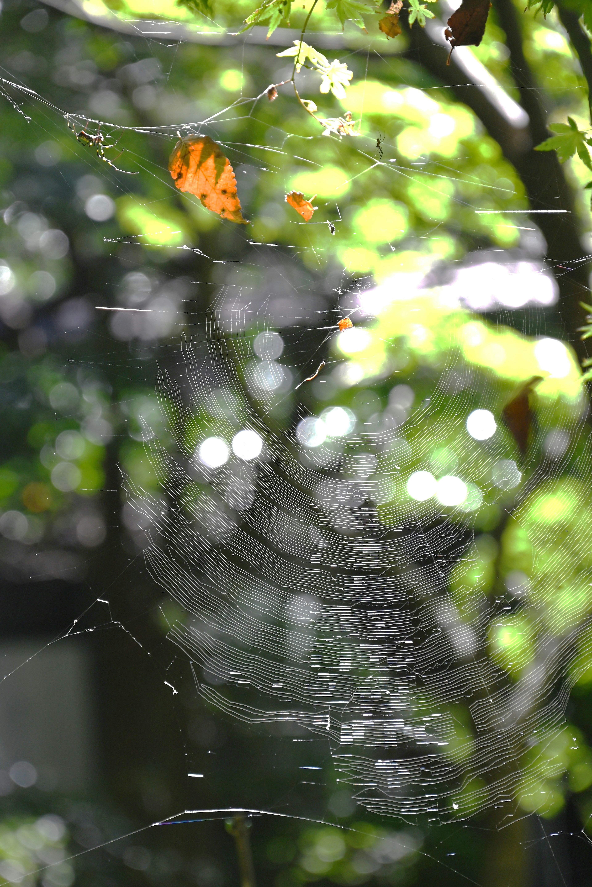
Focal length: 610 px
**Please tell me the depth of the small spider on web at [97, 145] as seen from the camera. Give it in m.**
0.236 metres

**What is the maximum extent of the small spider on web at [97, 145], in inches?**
1.4 inches

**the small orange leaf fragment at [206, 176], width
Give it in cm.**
1.9 centimetres

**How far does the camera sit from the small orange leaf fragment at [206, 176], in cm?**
21.8 centimetres

